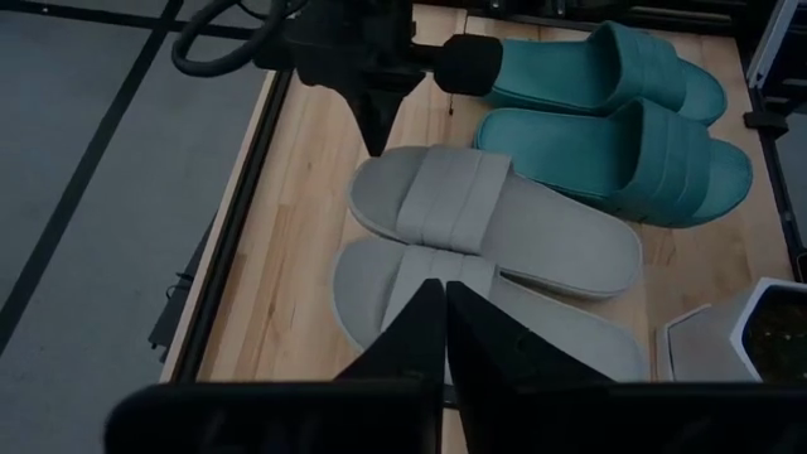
alignment move for the teal strap @ <651, 77>? Reply in plain English. -> Translate 222 millimetres right and 61 millimetres up.
How far must I translate sideways so my jaws align with the wide ribbed strap @ <452, 196>? Reply in plain English. -> It comes to 26 millimetres right.
Need the left-right offset of the teal slide @ <637, 162> wrt the fingertips. Reply in plain English. -> Maybe 196 millimetres right.
How much more must the gripper move forward for its fingers to be level with the wide ribbed strap @ <452, 196>? Reply in plain English. -> Around 223 millimetres forward.
How far must the jaws travel forward to reach the level of the teal strap @ <651, 77>? Reply in plain English. -> Around 317 millimetres forward.
